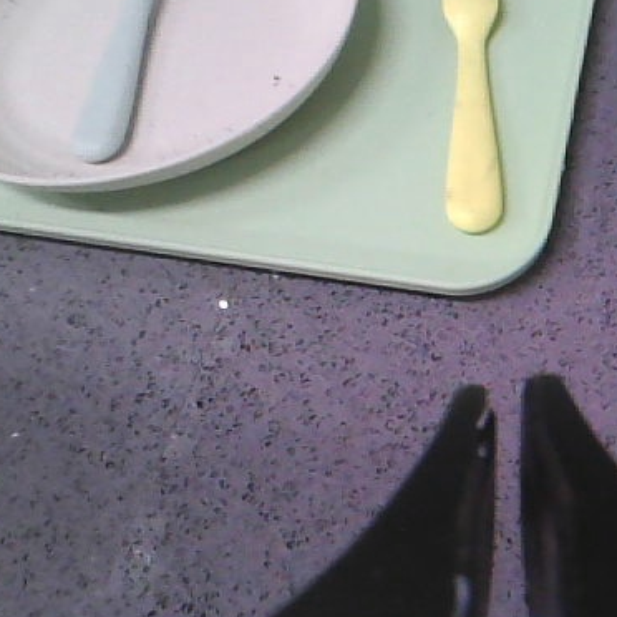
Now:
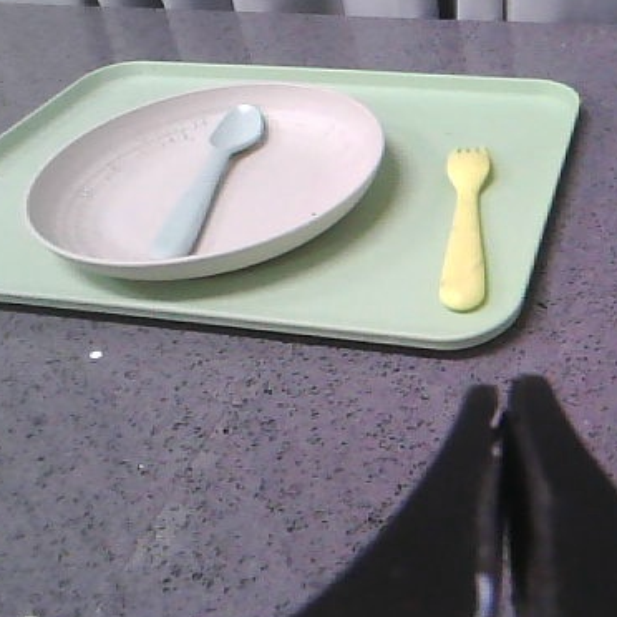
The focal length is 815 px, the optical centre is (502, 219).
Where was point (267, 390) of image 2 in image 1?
[244, 345]
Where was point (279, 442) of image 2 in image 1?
[265, 420]
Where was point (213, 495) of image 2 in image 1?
[193, 496]
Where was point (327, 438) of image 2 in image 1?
[323, 416]
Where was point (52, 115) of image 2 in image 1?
out of view
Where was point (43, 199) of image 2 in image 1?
out of view
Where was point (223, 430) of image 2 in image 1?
[196, 403]
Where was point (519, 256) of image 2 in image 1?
[543, 144]
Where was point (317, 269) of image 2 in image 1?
[289, 162]
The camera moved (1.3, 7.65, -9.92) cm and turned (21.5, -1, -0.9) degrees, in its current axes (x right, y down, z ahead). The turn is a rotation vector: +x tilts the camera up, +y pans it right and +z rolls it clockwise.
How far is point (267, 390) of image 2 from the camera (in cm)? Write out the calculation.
Match in image 1: (244, 345)
Lens distortion: small
With the camera's turn undone = (244, 345) rotated by (-21.5, 1, 0.9) degrees = (219, 688)
Shift in y = 688 - 390 = 298 px
Pixels from centre = 688 - 219 = 469 px
Depth = (focal length * move down - pixels from centre * move ahead) / shift = (815 * 7.65 - 469 * (-9.92)) / 298 = (6234.75 - (-4652.48)) / 298 = 10887.23 / 298 = 36.5 cm
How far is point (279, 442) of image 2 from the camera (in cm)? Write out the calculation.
Match in image 1: (265, 420)
Lens distortion: small
With the camera's turn undone = (265, 420) rotated by (-21.5, 1, 0.9) degrees = (231, 790)
Shift in y = 790 - 442 = 348 px
Pixels from centre = 790 - 219 = 571 px
Depth = (focal length * move down - pixels from centre * move ahead) / shift = (815 * 7.65 - 571 * (-9.92)) / 348 = (6234.75 - (-5664.32)) / 348 = 11899.07 / 348 = 34.2 cm
